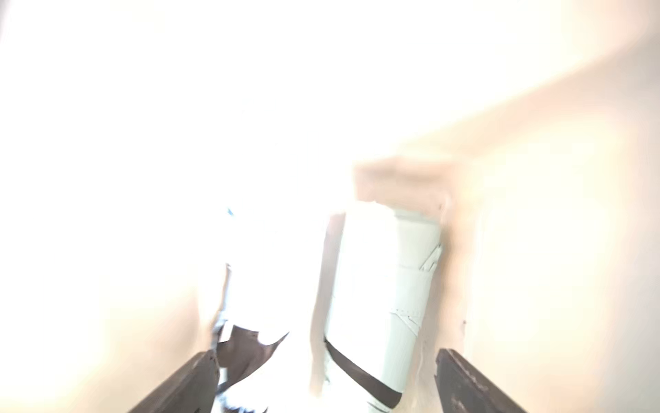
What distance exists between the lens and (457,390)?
7.5cm

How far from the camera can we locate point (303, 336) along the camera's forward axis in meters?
0.201

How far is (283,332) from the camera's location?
20.1cm
